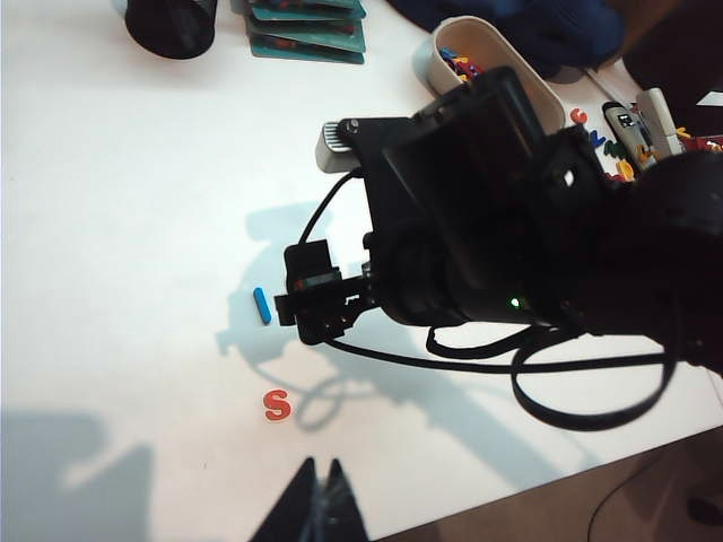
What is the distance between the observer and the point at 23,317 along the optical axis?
37.5 cm

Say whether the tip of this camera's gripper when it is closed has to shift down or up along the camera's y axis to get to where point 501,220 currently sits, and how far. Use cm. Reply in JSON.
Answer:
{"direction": "up", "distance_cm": 5.8}

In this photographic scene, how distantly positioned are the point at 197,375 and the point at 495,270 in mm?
281

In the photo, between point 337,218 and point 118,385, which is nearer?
point 118,385

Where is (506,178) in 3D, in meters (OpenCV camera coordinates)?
(0.050, -0.035, 0.190)

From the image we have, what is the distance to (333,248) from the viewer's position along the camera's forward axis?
1.597 ft

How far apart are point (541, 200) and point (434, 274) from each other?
0.080 meters

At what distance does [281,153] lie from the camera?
0.507 metres

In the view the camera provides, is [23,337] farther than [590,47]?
No

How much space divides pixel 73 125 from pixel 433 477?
0.429 metres

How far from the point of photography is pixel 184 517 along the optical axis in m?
0.363

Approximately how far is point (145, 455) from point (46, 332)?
11.5 centimetres

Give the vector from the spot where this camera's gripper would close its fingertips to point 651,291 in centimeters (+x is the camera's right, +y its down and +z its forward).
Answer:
(10.1, -3.2, 7.3)

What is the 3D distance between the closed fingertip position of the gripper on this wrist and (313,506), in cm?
0.6

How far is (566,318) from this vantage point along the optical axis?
196mm

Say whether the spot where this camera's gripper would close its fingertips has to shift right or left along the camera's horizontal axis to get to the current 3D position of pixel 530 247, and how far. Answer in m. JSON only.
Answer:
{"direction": "right", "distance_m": 0.071}

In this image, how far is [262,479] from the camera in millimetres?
390

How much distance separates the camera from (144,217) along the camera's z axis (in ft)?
1.424

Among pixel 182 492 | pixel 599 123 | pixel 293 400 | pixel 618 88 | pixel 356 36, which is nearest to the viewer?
pixel 182 492

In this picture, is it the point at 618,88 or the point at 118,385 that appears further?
the point at 618,88

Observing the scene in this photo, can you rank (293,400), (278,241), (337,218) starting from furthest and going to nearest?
(337,218) → (278,241) → (293,400)

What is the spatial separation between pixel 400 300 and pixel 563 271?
0.104m

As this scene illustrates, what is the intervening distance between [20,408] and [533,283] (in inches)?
13.84

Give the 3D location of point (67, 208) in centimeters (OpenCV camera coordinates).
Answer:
(-24.4, -5.2, 41.4)

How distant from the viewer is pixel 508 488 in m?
0.458

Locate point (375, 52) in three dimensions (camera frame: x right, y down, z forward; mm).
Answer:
(5, -259, 607)

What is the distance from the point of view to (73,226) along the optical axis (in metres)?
0.411
